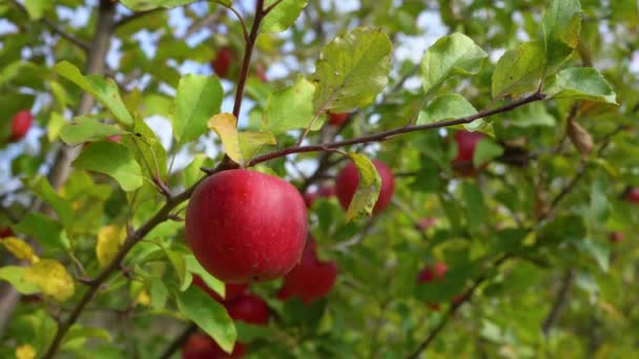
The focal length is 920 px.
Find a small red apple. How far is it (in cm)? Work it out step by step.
Pixel: (246, 226)
Edge pixels: (186, 214), (305, 237)
Apparent size = √((305 − 186)² + (237 − 214)²) = 121 px
Real size ≈ 7.2 cm
Distance from the camera = focal length × real size / apparent size = 920 × 7.2 / 121 = 54.7 cm
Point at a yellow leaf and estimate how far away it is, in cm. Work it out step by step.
Pixel: (228, 134)
Edge pixels: (218, 113), (241, 165)
Apparent size = √((241 − 218)² + (165 − 113)²) = 57 px
Real size ≈ 3.2 cm
Distance from the camera = focal length × real size / apparent size = 920 × 3.2 / 57 = 51.6 cm
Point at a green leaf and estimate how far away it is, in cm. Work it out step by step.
Pixel: (351, 70)
Edge pixels: (318, 110), (383, 33)
Apparent size = √((383 − 318)² + (110 − 33)²) = 101 px
Real size ≈ 6.1 cm
Distance from the camera = focal length × real size / apparent size = 920 × 6.1 / 101 = 55.6 cm
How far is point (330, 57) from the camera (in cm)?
55.1
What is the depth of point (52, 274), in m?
0.67
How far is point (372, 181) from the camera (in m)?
0.55
